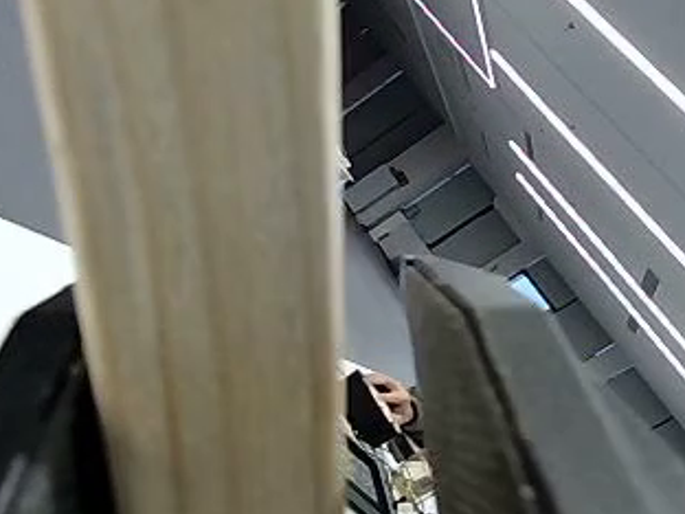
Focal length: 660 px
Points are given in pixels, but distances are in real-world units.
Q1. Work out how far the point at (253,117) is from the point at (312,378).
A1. ~2.6 centimetres

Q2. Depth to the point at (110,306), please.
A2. ~6.1 centimetres

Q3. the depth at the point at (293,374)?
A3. ~6.4 centimetres

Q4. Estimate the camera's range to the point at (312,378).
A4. ~6.5 centimetres

